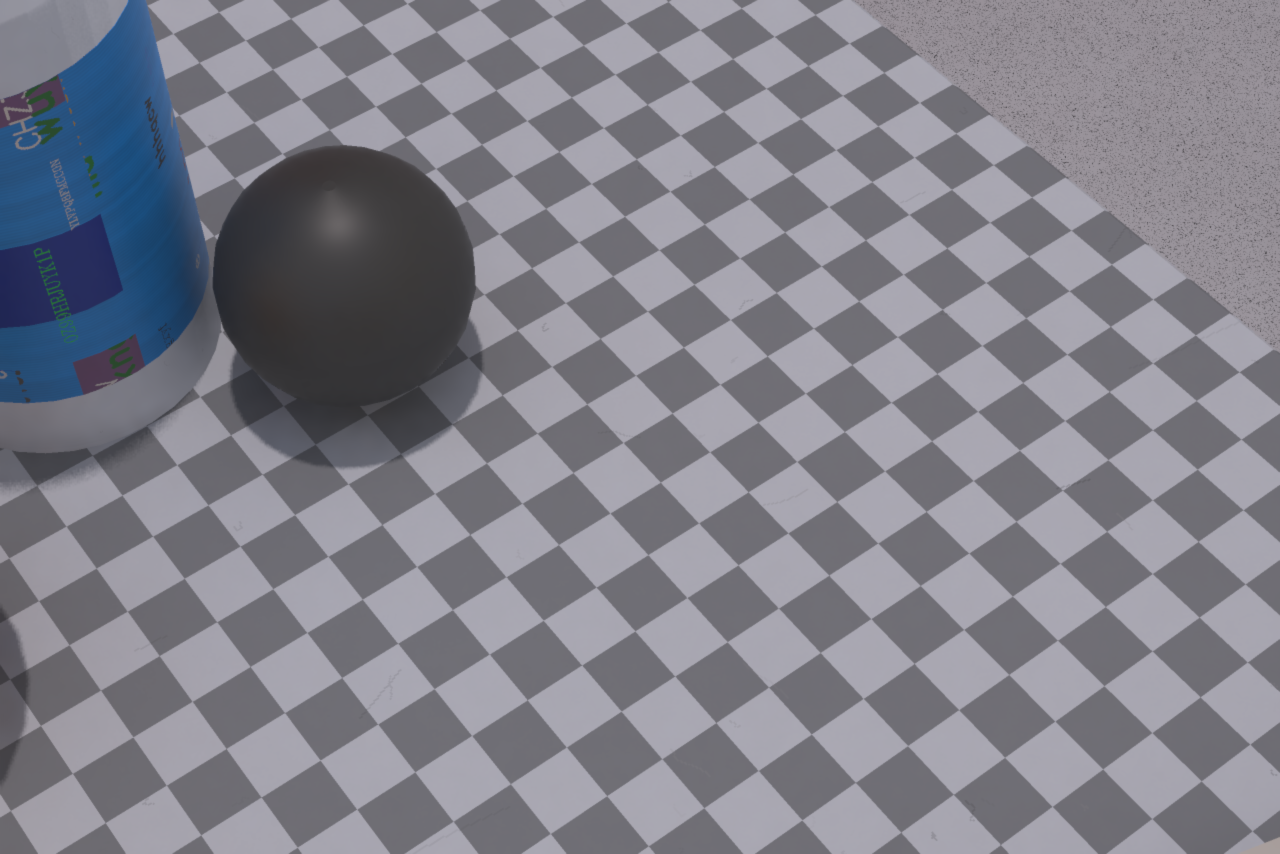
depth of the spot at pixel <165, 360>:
0.403 metres.
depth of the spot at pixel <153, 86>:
0.369 metres.
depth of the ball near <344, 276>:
0.376 metres.
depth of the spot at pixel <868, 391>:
0.413 metres.
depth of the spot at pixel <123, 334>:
0.389 metres.
